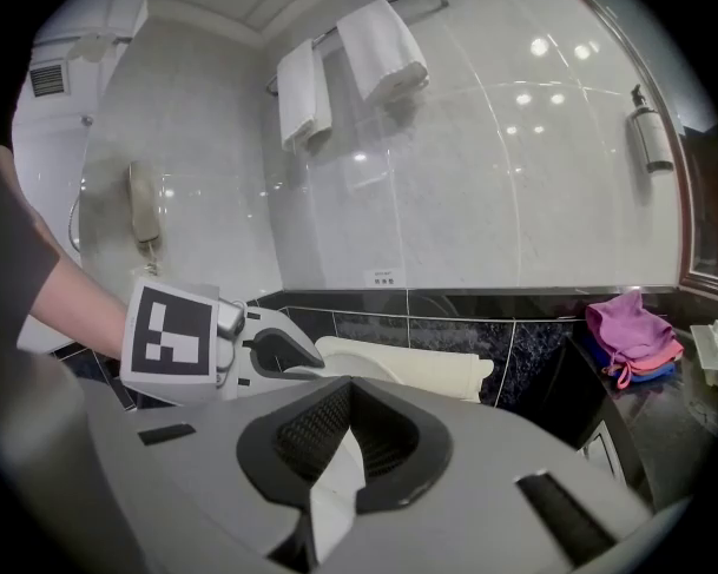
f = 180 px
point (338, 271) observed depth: 47.4 centimeters.
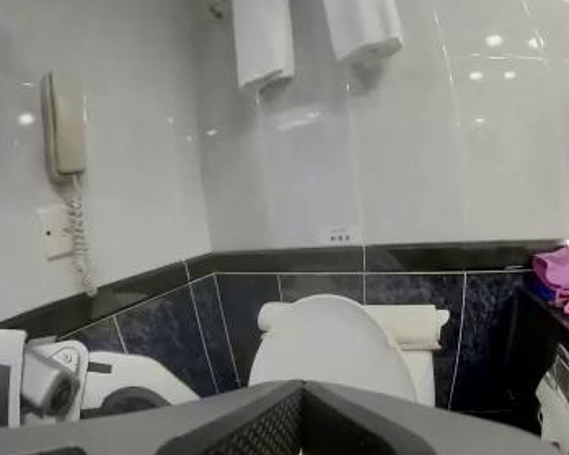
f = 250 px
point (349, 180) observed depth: 54.2 centimeters.
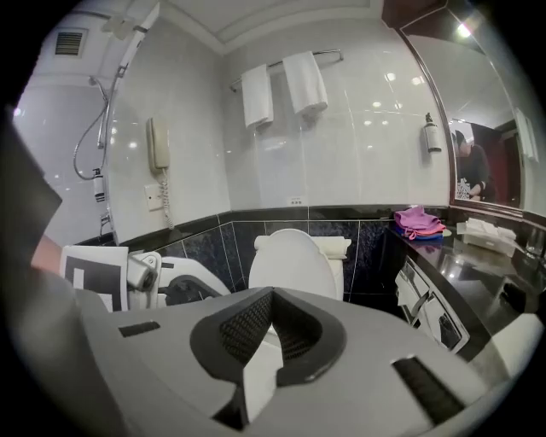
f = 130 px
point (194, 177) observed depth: 52.4 centimeters.
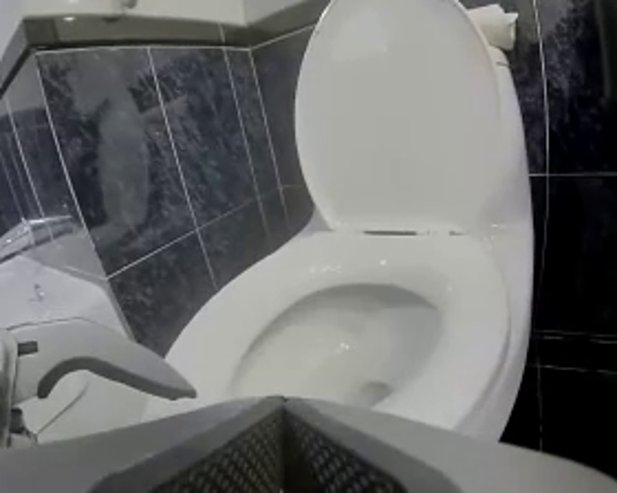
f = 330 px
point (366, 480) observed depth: 6.7 centimeters.
